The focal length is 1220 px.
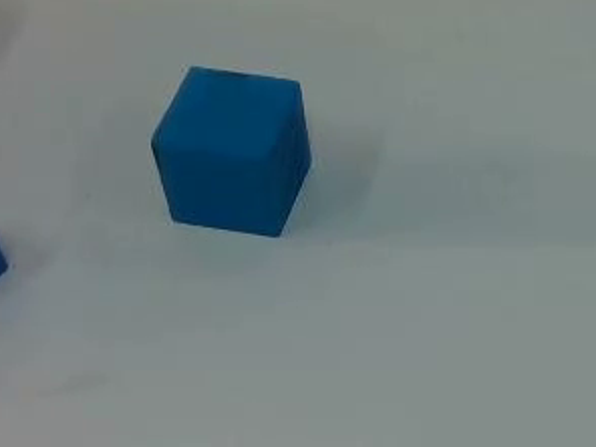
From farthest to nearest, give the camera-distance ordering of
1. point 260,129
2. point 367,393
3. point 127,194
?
point 127,194, point 260,129, point 367,393

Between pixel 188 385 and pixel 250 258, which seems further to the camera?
pixel 250 258

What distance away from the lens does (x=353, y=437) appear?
0.461 metres

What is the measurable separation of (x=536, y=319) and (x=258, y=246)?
4.96 inches

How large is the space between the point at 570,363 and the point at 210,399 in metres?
0.142

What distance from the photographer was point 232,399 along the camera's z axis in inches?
18.94

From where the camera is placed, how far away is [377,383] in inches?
18.81

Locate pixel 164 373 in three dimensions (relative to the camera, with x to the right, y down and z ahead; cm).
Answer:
(-5.3, 6.0, 49.4)

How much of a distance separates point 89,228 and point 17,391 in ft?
0.293

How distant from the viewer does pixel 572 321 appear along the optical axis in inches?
19.19

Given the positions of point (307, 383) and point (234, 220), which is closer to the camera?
point (307, 383)

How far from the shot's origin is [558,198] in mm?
536

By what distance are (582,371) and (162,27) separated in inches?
11.85

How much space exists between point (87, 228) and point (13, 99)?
10.2 cm

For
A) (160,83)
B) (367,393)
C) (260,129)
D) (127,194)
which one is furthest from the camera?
(160,83)

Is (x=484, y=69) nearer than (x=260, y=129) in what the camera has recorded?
No

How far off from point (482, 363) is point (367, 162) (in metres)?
0.128

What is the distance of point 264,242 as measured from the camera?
21.19 inches

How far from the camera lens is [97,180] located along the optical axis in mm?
577

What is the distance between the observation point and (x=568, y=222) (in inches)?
20.68

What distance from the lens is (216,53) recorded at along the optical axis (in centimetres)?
63.2

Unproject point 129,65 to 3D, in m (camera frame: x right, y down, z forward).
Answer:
(-0.082, -0.078, 0.632)

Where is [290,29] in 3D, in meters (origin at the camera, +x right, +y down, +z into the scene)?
(-0.003, -0.099, 0.640)
